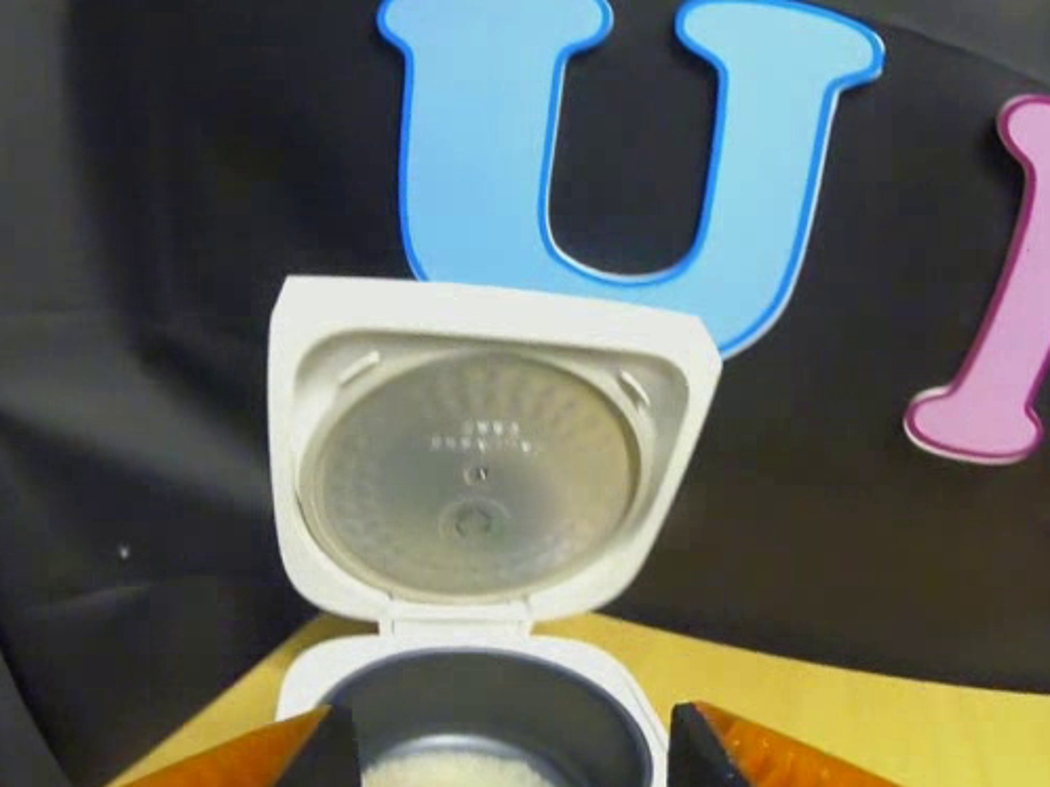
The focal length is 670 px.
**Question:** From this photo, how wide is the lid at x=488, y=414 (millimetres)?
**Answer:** 235 millimetres

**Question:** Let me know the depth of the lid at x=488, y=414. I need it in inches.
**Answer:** 14.1 inches

